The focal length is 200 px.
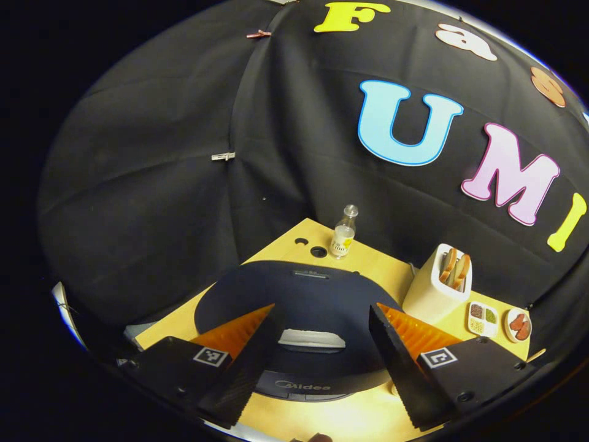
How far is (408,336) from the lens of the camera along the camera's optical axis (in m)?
0.09

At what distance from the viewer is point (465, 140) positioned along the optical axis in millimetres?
363

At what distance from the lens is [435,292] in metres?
0.33

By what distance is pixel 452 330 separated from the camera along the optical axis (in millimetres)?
337

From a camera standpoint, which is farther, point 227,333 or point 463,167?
point 463,167

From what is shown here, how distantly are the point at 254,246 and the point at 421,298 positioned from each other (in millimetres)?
849

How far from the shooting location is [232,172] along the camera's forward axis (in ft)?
2.75

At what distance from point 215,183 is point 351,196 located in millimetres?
582

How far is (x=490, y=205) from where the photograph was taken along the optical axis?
1.260ft

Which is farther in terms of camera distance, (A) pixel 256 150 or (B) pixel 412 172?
(A) pixel 256 150

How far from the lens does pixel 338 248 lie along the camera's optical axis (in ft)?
1.92

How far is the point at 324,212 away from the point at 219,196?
48.7 cm

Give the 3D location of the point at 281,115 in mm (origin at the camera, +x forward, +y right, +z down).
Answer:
(660, -65, -461)

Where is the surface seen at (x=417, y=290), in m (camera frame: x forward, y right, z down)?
(0.392, 0.302, 0.201)

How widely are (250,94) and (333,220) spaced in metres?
0.70

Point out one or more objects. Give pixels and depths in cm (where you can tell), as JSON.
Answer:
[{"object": "cooker", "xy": [299, 301]}, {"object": "toaster", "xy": [437, 288], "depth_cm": 31.9}, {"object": "small bottle", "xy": [343, 233], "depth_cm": 55.4}]

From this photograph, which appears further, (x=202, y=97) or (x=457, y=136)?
(x=202, y=97)

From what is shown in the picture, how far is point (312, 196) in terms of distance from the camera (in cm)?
74.6
